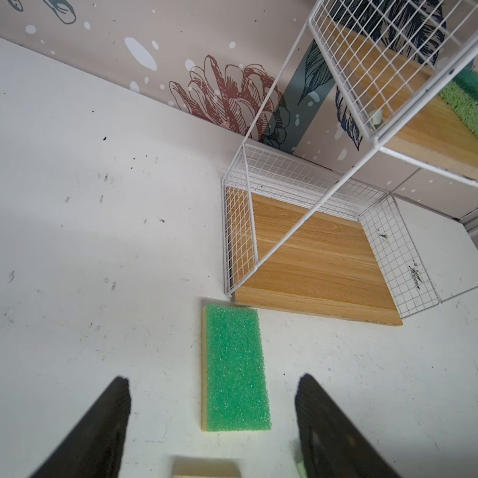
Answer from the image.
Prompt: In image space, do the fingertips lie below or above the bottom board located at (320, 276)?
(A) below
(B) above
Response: (A) below

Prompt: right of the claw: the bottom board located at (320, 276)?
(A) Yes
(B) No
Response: (A) Yes

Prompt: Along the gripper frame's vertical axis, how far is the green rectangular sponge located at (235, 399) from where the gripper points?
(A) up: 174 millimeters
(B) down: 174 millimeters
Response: (B) down: 174 millimeters

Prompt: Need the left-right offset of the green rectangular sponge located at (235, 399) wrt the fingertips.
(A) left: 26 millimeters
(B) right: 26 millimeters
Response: (B) right: 26 millimeters

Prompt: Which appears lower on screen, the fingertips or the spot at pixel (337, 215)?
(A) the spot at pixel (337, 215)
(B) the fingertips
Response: (B) the fingertips

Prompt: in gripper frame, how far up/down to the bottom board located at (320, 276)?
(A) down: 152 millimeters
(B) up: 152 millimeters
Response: (A) down: 152 millimeters

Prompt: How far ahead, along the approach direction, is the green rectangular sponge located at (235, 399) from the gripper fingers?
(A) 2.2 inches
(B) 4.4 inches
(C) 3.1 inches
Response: (B) 4.4 inches

